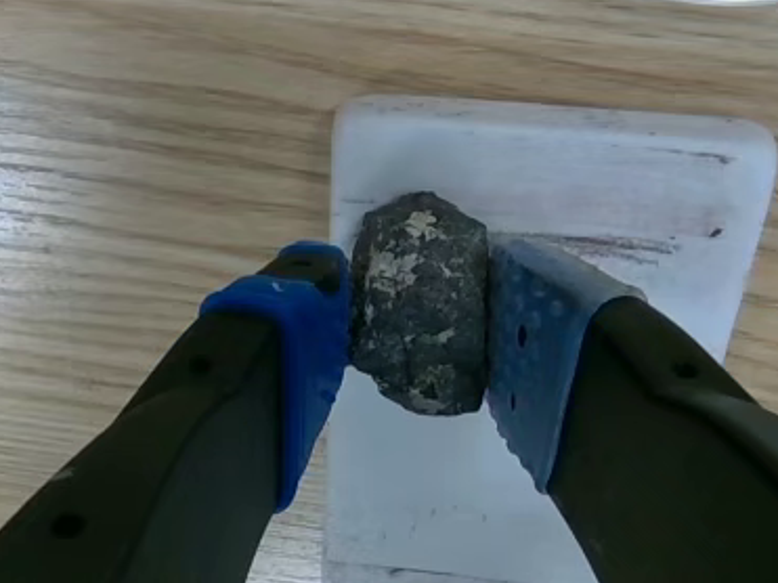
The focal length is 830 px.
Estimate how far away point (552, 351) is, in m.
0.112
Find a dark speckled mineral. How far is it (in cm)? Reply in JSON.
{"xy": [420, 250], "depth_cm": 12.8}
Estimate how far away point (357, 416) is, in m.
0.137
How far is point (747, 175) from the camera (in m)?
0.110
